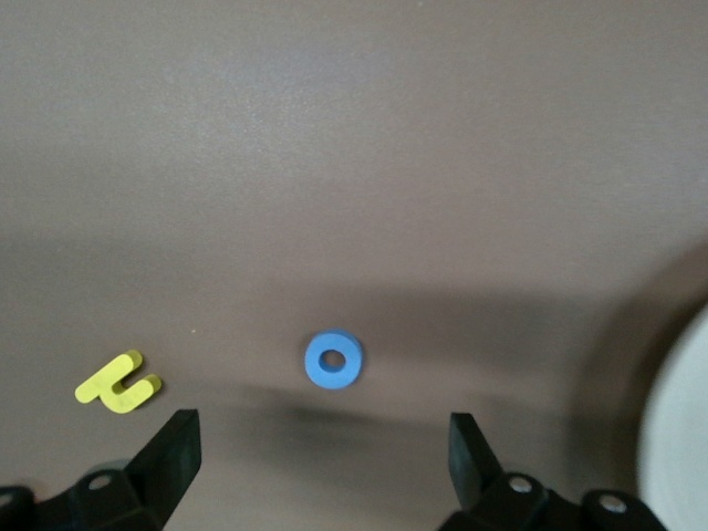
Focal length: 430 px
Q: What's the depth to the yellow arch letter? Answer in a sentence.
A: I'd say 19.8cm.
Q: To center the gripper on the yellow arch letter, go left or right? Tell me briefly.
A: Left.
